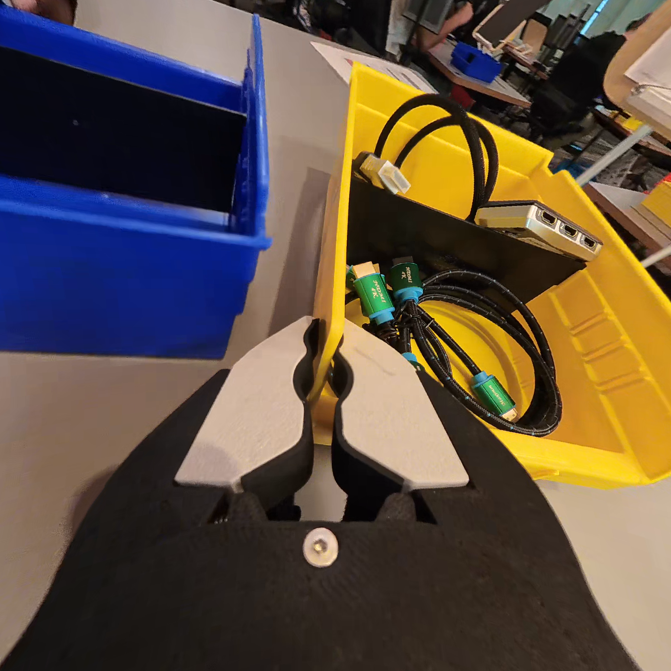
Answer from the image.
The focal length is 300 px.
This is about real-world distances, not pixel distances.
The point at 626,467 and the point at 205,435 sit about 22.8 centimetres from each other.
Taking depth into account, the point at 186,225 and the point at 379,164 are 14.9 centimetres apart.
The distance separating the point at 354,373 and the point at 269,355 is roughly 3.0 centimetres.
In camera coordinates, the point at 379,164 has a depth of 21.5 centimetres.
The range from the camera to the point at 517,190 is 31.9 centimetres.
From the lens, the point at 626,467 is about 17.5 centimetres away.
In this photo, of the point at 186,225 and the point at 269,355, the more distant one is the point at 186,225.
